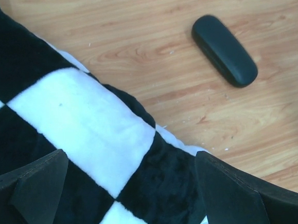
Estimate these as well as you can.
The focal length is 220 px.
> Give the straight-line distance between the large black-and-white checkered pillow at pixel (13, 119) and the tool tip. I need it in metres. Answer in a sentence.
The large black-and-white checkered pillow at pixel (13, 119) is located 0.139 m from the end effector's fingertips.
